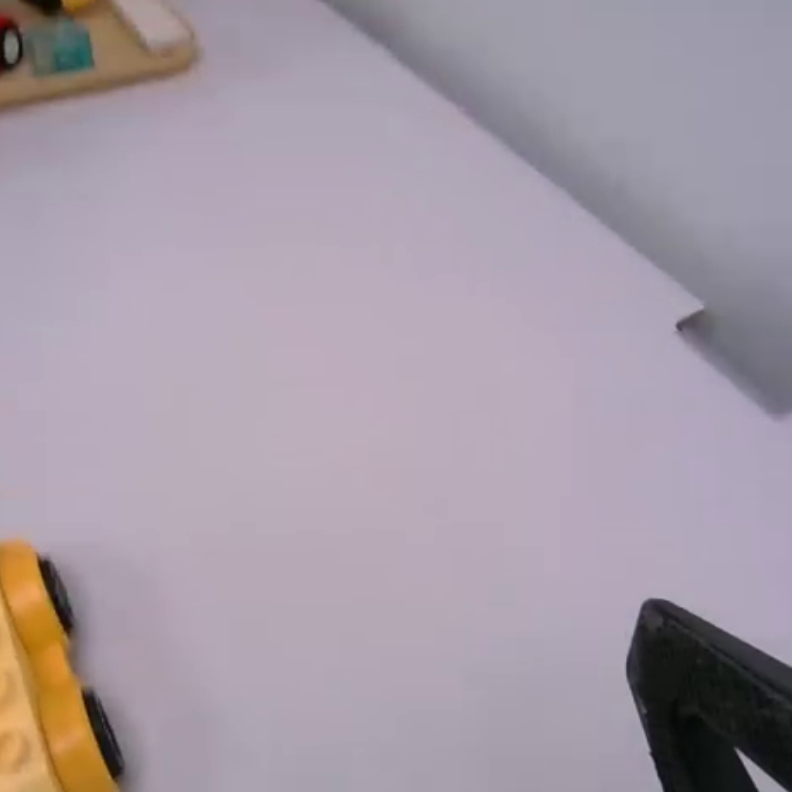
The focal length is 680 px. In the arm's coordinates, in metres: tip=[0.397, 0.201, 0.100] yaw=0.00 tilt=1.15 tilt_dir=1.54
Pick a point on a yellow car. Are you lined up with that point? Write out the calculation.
Yellow car: pixel (40, 739)
Spot straight below the gripper: below the picture
Offset right in the picture ≈ -0.062 m
Offset up in the picture ≈ 0.009 m
Picture right, in the arm's axes = (cos(yaw), sin(yaw)) = (cos(0.00), sin(0.00)) = (1.000, 0.000)
Picture up, in the arm's axes = (-sin(yaw), cos(yaw)) = (0.000, 1.000)
Move = offset right × picture right + offset up × picture up = -0.062 × (1.000, 0.000) + 0.009 × (0.000, 1.000) = (-0.062, 0.009) m
New position = tip + move = (0.397, 0.201) + (-0.062, 0.009) = (0.335, 0.210) m
Distance to move = √((-0.062)² + 0.009²) = 0.063 m
Lined up (within 0.02 m)? 0.063 ≥ 0.02, so no
